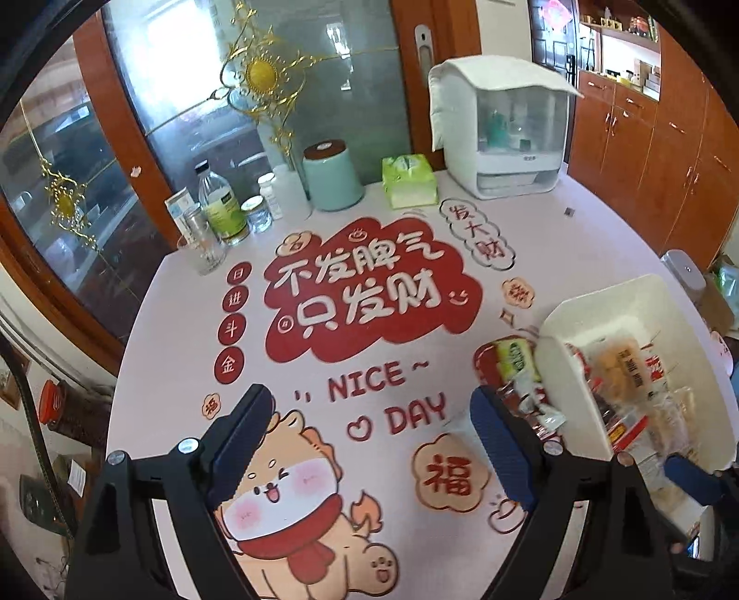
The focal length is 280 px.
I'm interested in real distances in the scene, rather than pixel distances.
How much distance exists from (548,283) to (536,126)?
0.333 m

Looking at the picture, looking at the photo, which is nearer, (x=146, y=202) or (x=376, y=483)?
(x=376, y=483)

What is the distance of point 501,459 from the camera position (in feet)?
0.253

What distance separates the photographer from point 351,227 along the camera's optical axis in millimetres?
525

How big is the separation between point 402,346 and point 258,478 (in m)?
0.243

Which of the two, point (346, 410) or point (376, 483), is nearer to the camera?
point (376, 483)

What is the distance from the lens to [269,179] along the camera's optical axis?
51.9cm

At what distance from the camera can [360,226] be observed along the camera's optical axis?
0.523 metres

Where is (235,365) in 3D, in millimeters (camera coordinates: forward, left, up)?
(377, 191, -77)

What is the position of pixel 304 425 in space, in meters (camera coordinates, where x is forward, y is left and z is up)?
(0.309, 0.074, -0.132)

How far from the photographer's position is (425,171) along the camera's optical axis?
498 millimetres

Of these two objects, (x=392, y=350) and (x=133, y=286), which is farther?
(x=133, y=286)

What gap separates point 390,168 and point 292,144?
231 mm

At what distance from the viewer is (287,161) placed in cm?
55.9

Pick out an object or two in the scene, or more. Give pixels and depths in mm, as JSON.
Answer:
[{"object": "green label", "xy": [222, 203], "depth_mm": 495}, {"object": "cartoon dog", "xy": [288, 492], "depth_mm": 261}, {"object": "green tissue pack", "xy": [409, 181], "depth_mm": 494}, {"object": "brown lid", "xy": [326, 149], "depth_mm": 488}, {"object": "white lidded dish cabinet", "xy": [504, 134], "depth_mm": 413}]

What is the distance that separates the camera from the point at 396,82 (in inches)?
18.58

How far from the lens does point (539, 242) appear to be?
1.399 ft

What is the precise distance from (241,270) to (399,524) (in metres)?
0.493
